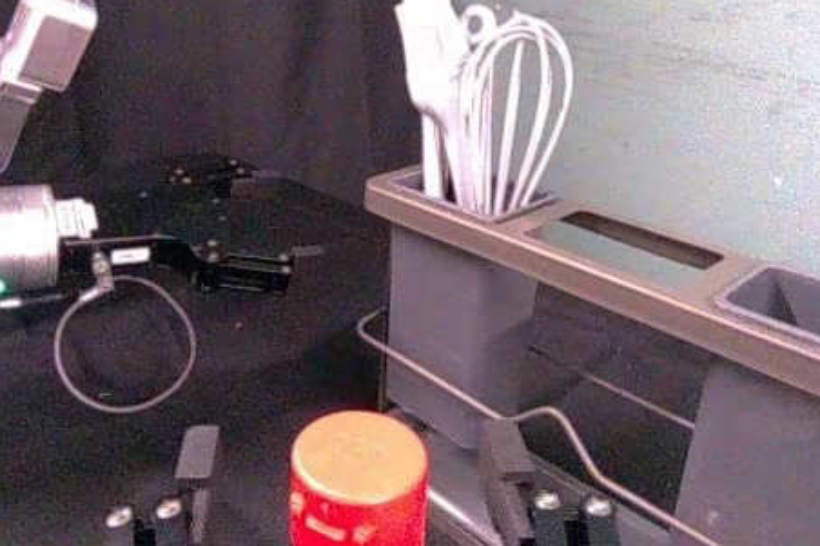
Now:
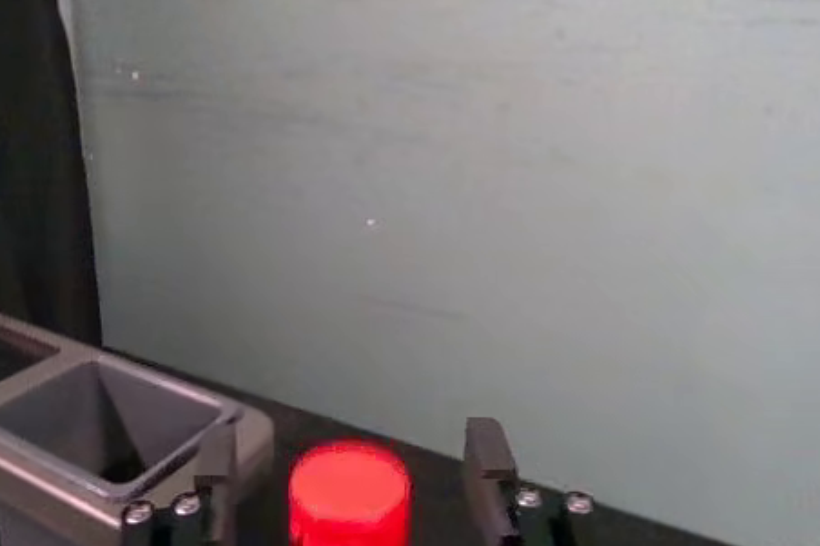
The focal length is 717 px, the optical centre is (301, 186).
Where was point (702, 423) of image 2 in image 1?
out of view
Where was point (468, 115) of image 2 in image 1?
out of view
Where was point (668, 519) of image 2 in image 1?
out of view
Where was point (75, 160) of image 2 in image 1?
hidden
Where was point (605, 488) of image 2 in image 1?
out of view
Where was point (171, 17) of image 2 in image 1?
out of view
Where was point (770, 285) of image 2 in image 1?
out of view
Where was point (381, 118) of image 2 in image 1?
[816, 68]
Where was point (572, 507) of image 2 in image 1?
on the gripper
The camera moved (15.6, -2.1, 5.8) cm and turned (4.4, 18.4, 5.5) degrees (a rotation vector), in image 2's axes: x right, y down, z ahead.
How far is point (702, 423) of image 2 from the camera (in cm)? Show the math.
In image 1: out of view, so can't triangulate
Estimated depth ≈ 65.6 cm
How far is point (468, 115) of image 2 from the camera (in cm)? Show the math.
In image 1: out of view, so can't triangulate
Estimated depth ≈ 69.4 cm
